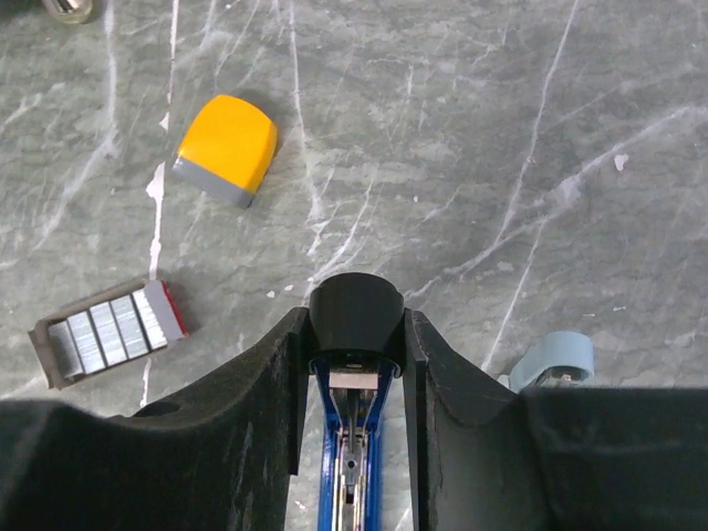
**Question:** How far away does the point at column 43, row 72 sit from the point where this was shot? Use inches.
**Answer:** Roughly 11.4 in.

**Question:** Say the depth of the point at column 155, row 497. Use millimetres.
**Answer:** Somewhere near 55 mm.

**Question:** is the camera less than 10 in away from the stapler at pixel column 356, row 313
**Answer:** yes

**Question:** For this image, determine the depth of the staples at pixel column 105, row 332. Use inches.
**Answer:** 10.9 in or so.

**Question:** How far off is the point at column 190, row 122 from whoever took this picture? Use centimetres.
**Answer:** About 28.0 cm.

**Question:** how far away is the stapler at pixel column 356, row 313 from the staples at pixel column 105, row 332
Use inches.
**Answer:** Looks like 8.0 in.

